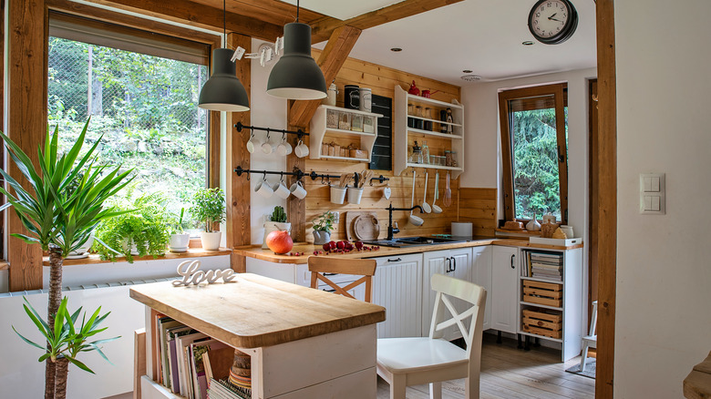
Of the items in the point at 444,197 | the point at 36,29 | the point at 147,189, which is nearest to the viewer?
the point at 36,29

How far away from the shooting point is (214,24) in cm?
350

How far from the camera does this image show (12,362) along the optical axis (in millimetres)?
2705

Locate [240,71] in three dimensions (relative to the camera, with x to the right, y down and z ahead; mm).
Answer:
(-803, -892, 3650)

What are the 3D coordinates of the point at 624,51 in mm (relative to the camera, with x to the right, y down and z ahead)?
(1063, -584, 2068)

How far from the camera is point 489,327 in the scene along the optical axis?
463 cm

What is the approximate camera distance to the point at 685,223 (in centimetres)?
193

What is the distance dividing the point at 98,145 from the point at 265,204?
1.17 metres

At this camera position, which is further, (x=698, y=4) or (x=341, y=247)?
(x=341, y=247)

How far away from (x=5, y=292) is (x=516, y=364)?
3450mm

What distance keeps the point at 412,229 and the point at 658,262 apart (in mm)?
3054

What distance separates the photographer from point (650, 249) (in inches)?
79.3

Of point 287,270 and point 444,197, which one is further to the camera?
point 444,197

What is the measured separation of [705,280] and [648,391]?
0.49m

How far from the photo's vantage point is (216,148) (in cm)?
373

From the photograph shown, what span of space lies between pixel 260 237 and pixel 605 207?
7.91ft

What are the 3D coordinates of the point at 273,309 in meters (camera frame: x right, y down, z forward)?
(-0.30, 0.40, 1.92)

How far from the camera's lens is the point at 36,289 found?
112 inches

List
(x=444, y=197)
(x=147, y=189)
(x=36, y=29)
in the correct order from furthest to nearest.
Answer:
(x=444, y=197) > (x=147, y=189) > (x=36, y=29)

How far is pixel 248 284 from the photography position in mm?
2439

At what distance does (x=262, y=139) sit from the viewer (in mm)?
3820

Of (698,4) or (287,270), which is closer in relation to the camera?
(698,4)

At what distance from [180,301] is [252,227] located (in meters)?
1.74
